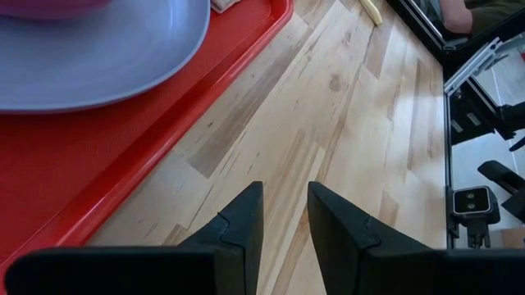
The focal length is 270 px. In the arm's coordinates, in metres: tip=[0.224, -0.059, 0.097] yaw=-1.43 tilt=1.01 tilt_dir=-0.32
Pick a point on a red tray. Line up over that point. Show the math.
Red tray: pixel (79, 156)
Spot straight below the gripper: (193, 236)
Offset right in the image ~ -0.079 m
Offset up in the image ~ 0.039 m
Image right, in the arm's axes = (cos(yaw), sin(yaw)) = (cos(-1.43), sin(-1.43)) = (0.140, -0.990)
Image up, in the arm's axes = (-sin(yaw), cos(yaw)) = (0.990, 0.140)
Move = offset right * image right + offset up * image up = -0.079 * (0.140, -0.990) + 0.039 * (0.990, 0.140) = (0.028, 0.084) m
Target = tip + move = (0.224, -0.059) + (0.028, 0.084) = (0.252, 0.025) m
Length of the move = sqrt(0.028**2 + 0.084**2) = 0.089 m
Lined up before the move (within 0.02 m)? 0.089 >= 0.02, so no
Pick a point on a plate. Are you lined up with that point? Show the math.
Plate: pixel (80, 62)
Spot straight below the gripper: (193, 236)
Offset right in the image ~ -0.098 m
Offset up in the image ~ 0.103 m
Image right, in the arm's axes = (cos(yaw), sin(yaw)) = (cos(-1.43), sin(-1.43)) = (0.140, -0.990)
Image up, in the arm's axes = (-sin(yaw), cos(yaw)) = (0.990, 0.140)
Move = offset right * image right + offset up * image up = -0.098 * (0.140, -0.990) + 0.103 * (0.990, 0.140) = (0.088, 0.111) m
Target = tip + move = (0.224, -0.059) + (0.088, 0.111) = (0.312, 0.052) m
Length of the move = sqrt(0.088**2 + 0.111**2) = 0.142 m
Lined up (within 0.02 m)? 0.142 >= 0.02, so no
